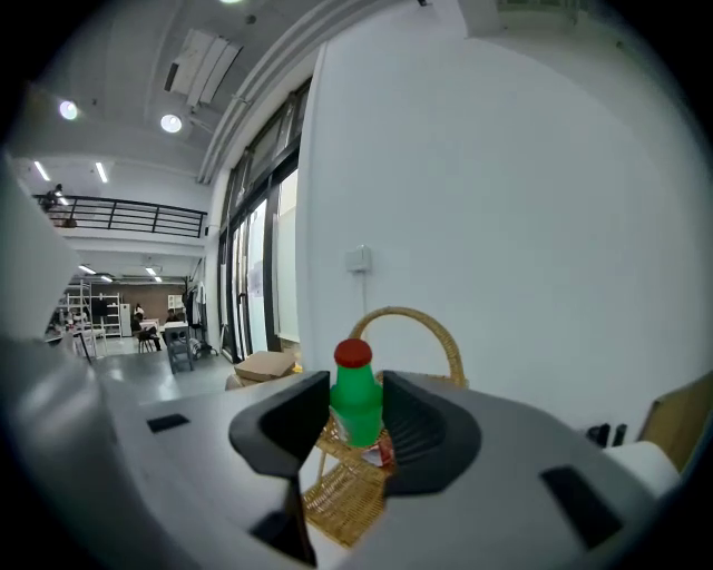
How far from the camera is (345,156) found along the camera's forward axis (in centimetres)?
65.1

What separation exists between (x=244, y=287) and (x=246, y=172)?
246.9 cm

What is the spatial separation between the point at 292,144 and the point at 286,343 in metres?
2.058

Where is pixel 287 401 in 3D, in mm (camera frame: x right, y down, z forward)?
(-31, 50, 63)

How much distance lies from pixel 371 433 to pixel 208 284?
4283 mm

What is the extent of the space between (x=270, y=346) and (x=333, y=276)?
1.344 m

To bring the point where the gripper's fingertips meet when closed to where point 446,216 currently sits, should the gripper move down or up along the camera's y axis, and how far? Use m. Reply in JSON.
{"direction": "up", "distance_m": 0.259}

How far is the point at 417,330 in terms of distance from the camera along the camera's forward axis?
1.583 feet

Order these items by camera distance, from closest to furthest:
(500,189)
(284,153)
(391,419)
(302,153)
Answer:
(391,419) → (500,189) → (302,153) → (284,153)

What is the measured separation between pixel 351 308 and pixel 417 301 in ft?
0.814

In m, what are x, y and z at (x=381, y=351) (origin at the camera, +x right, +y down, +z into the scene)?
(0.077, 0.215, 0.551)

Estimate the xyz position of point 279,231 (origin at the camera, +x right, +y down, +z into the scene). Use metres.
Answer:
(-0.830, -0.596, 1.606)

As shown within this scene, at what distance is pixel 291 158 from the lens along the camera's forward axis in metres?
1.417

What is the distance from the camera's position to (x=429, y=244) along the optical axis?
463 mm

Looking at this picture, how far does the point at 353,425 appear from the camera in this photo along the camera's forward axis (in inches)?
3.75

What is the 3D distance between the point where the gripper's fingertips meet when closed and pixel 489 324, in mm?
434

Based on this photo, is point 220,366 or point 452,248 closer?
point 452,248

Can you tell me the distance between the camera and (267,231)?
5.226ft

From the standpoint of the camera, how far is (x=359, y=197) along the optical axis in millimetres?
608

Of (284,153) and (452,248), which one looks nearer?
(452,248)

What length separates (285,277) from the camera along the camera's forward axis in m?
1.509

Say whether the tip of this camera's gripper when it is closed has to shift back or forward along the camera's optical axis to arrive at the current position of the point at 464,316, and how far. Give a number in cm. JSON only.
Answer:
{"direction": "forward", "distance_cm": 30.0}

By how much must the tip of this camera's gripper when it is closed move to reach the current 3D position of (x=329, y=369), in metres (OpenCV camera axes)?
(-0.123, 0.302, 0.585)

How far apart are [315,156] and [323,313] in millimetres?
844

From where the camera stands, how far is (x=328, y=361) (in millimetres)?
695

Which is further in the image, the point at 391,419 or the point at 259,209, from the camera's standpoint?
the point at 259,209

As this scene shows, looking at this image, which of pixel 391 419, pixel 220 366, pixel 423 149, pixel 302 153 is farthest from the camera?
pixel 220 366
